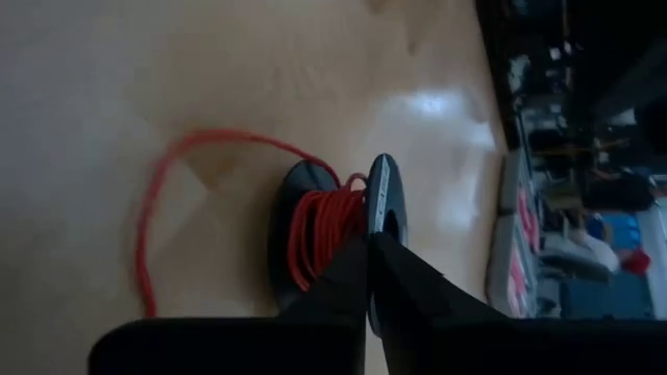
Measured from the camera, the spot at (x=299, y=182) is 13.8 cm away.
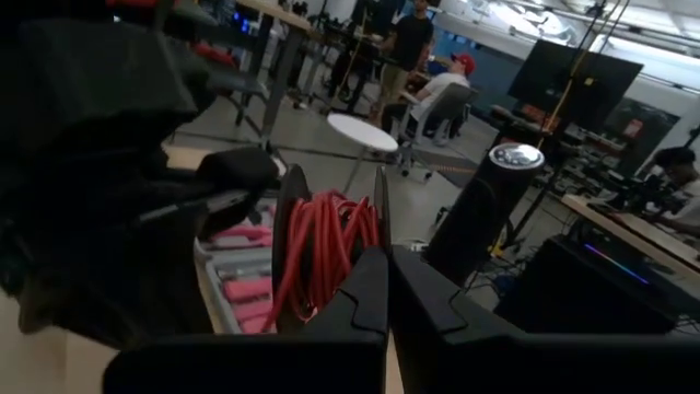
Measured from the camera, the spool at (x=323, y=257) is 11.6 cm away.
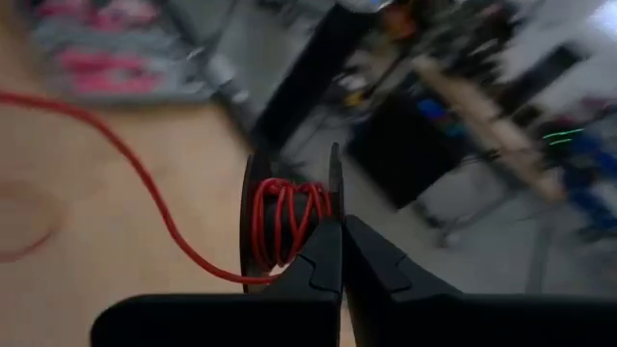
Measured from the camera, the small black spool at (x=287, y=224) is 11.9 cm away.
